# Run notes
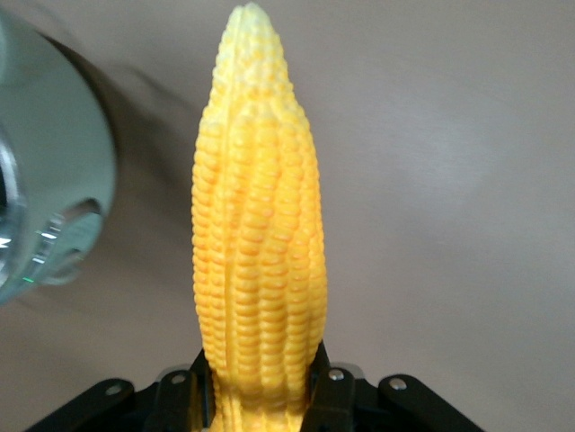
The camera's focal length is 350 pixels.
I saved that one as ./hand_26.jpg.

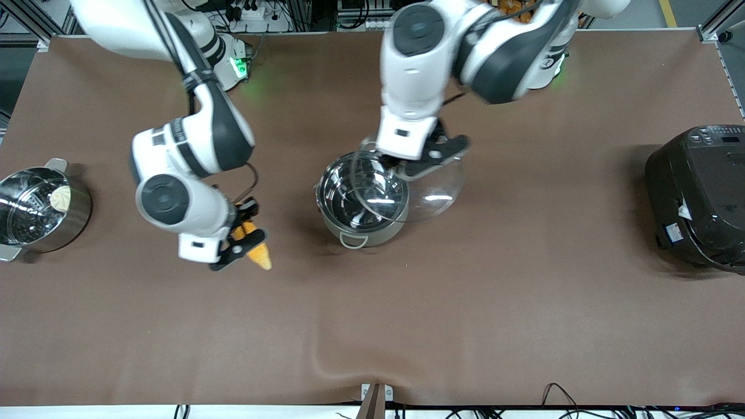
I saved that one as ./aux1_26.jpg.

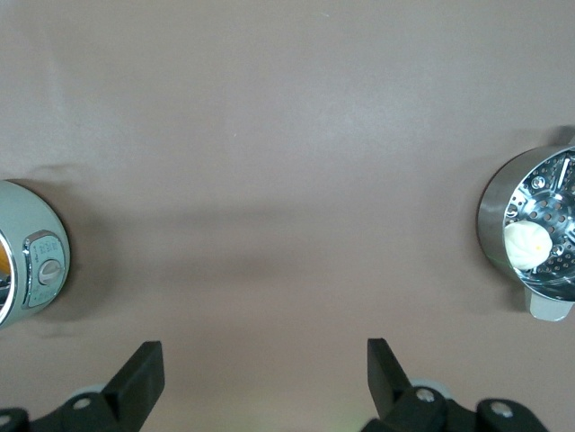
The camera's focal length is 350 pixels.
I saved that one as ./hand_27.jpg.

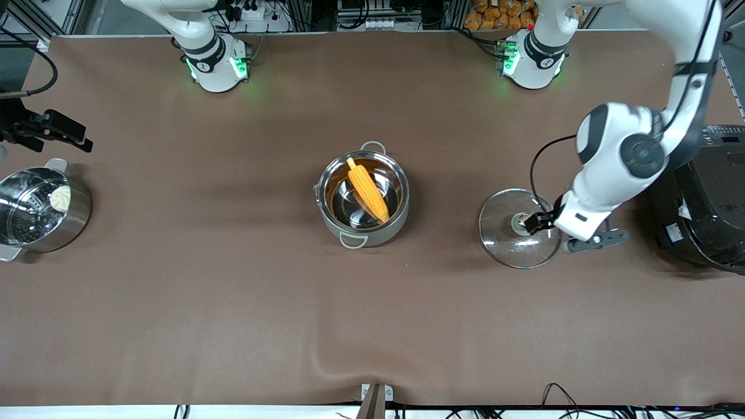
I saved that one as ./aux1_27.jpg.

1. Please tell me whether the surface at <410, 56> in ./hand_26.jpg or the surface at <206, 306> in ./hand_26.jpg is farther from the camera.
Seen from the camera, of the surface at <410, 56> in ./hand_26.jpg and the surface at <206, 306> in ./hand_26.jpg the further one is the surface at <410, 56> in ./hand_26.jpg.
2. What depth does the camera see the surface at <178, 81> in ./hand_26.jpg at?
The distance between the lens and the surface at <178, 81> in ./hand_26.jpg is 0.321 metres.
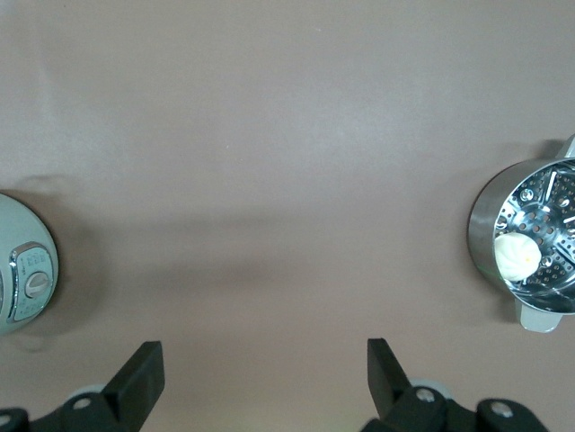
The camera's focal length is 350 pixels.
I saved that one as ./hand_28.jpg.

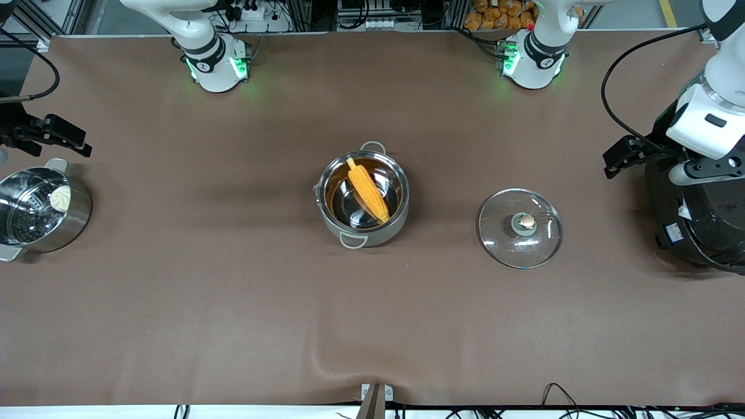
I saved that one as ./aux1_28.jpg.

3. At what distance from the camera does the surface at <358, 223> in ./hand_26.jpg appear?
In camera coordinates, the surface at <358, 223> in ./hand_26.jpg has a depth of 0.357 metres.
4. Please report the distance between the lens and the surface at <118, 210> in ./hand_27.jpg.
The surface at <118, 210> in ./hand_27.jpg is at a depth of 0.608 metres.
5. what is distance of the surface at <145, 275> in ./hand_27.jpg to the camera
The camera is separated from the surface at <145, 275> in ./hand_27.jpg by 0.628 metres.
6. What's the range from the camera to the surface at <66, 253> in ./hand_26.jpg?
The camera is separated from the surface at <66, 253> in ./hand_26.jpg by 0.288 metres.
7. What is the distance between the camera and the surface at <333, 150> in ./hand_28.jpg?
The depth at the surface at <333, 150> in ./hand_28.jpg is 0.574 metres.
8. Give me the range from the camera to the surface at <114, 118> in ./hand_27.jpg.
The distance between the camera and the surface at <114, 118> in ./hand_27.jpg comes out to 0.580 metres.
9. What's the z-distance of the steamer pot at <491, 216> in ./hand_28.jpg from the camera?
The distance between the camera and the steamer pot at <491, 216> in ./hand_28.jpg comes out to 0.527 metres.
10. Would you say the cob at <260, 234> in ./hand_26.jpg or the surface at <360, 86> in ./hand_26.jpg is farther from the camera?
Measured from the camera, the farther of the cob at <260, 234> in ./hand_26.jpg and the surface at <360, 86> in ./hand_26.jpg is the surface at <360, 86> in ./hand_26.jpg.
